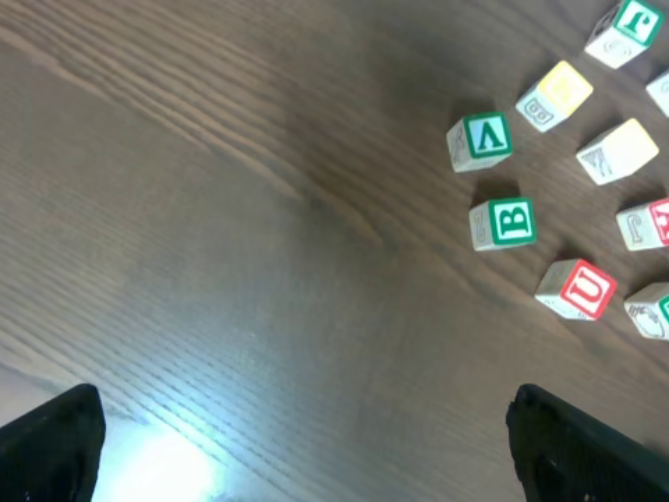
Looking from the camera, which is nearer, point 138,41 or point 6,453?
point 6,453

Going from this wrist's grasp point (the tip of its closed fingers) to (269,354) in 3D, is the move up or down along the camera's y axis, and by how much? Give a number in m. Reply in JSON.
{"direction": "down", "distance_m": 0.036}

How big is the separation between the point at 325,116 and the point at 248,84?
0.196ft

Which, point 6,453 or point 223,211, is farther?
point 223,211

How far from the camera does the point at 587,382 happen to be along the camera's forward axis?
0.33m

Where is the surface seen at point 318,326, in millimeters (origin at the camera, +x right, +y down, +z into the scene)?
(-12, 52, 310)

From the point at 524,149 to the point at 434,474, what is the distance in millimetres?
239

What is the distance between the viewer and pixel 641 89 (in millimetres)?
360

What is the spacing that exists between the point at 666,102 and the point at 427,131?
18.3 cm

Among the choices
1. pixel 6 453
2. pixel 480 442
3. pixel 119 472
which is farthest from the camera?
pixel 480 442

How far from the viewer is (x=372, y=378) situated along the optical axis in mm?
311

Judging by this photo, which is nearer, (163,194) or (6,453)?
(6,453)

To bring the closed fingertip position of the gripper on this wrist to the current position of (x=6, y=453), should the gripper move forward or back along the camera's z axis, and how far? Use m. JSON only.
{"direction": "back", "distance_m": 0.032}

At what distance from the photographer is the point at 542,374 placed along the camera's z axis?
326 mm

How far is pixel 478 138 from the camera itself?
0.31m

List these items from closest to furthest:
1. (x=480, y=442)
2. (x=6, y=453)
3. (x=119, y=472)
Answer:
(x=6, y=453) → (x=119, y=472) → (x=480, y=442)

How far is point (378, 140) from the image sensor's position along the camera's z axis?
12.97 inches

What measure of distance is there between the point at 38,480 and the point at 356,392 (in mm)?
251

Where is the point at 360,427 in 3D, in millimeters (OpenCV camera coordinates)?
(17, 119, 306)

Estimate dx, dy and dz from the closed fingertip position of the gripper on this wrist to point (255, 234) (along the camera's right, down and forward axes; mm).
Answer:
(-47, -45, 216)

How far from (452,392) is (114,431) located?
227 mm

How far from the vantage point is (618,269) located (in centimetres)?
34.1

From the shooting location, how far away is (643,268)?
0.34 m

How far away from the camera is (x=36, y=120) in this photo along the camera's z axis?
30.0 centimetres

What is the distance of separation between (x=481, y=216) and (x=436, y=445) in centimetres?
15.8

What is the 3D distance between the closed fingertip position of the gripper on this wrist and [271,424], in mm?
223

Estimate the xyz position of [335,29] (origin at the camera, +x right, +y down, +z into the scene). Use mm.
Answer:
(0, -164, 335)
